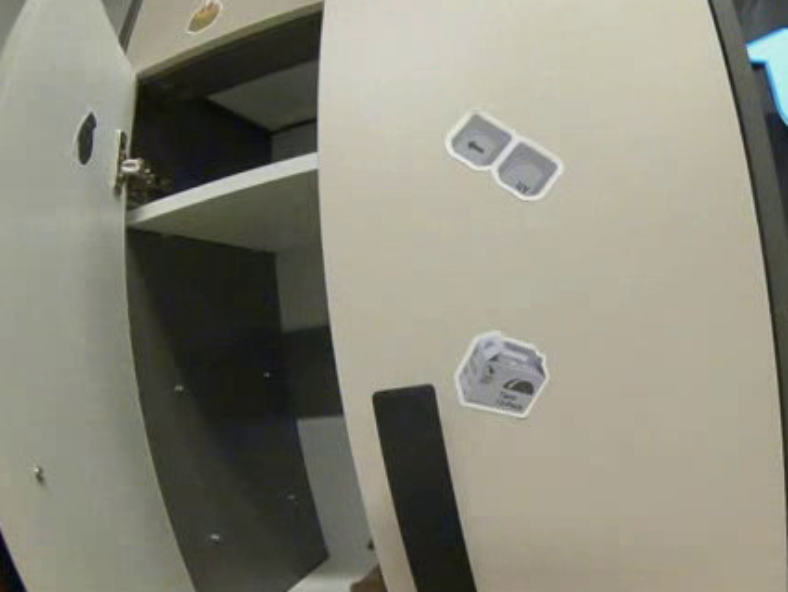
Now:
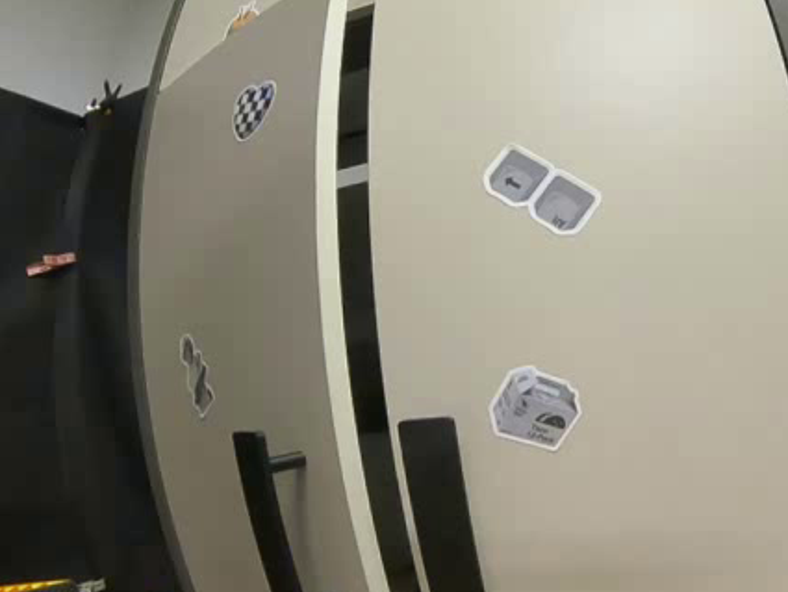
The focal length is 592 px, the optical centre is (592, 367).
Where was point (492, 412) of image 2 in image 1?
[458, 381]
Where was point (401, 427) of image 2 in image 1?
[374, 399]
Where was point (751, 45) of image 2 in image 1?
[696, 35]
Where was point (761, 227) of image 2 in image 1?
[707, 203]
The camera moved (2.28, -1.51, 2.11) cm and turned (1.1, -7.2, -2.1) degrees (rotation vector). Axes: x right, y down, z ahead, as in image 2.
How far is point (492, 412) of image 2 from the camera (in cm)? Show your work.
Same point in image 1: (458, 381)
Lens distortion: small
Without the rotation = (458, 381) rotated by (-1.1, 7.2, 2.1) degrees = (534, 389)
Disparity in x = 534 - 492 = 42 px
Pixels from centre = 534 - 592 = -58 px
Depth = (focal length · move right - pixels from centre · move ahead) / disparity = (592 · 2.28 - (-58) · 2.11) / 42 = (1349.76 - (-122.38)) / 42 = 1472.14 / 42 = 35.1 cm
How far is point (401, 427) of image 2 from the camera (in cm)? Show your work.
Same point in image 1: (374, 399)
Lens distortion: too large to triangulate
Depth by eye ≈ 35.0 cm
